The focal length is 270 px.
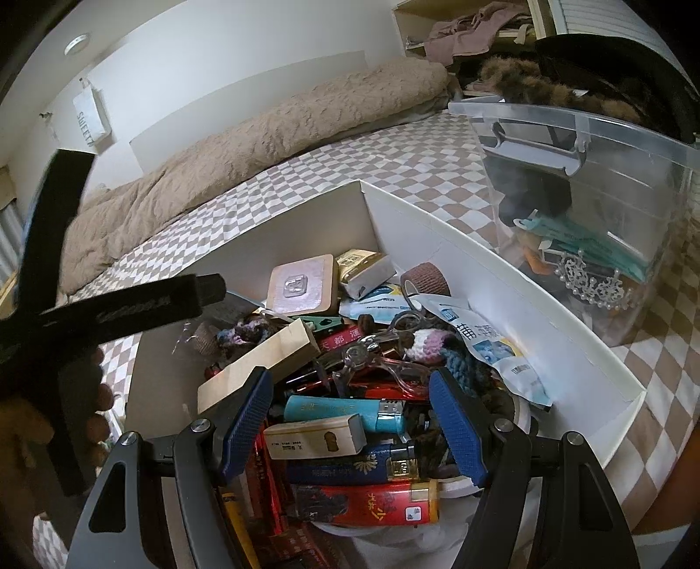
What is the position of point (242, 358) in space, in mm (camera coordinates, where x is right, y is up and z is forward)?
(-93, -48, 212)

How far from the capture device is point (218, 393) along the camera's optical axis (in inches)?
7.69

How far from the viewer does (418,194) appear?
17.49 inches

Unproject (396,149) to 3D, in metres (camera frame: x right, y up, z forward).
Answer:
(0.117, 0.410, 0.645)

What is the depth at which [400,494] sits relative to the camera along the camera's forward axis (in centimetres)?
10.3

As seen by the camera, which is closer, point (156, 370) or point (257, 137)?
point (156, 370)

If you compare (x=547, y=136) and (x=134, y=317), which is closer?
(x=134, y=317)

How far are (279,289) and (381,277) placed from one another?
4.01 inches

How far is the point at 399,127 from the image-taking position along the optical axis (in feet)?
2.652

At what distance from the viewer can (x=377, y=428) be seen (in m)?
0.133

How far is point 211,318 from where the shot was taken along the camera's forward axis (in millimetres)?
256

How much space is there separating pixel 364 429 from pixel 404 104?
3.365 feet

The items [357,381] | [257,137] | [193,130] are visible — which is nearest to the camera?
[357,381]

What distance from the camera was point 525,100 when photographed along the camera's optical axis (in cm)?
12.0

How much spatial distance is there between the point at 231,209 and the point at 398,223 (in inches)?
23.00

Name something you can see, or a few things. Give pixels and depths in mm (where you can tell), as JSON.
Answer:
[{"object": "white cardboard box", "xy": [481, 262], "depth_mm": 151}, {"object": "clear plastic bin", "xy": [590, 210]}, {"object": "lighters", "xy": [345, 412]}]

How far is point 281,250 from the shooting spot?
0.933ft

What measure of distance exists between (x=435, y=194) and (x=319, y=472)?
44.2 cm
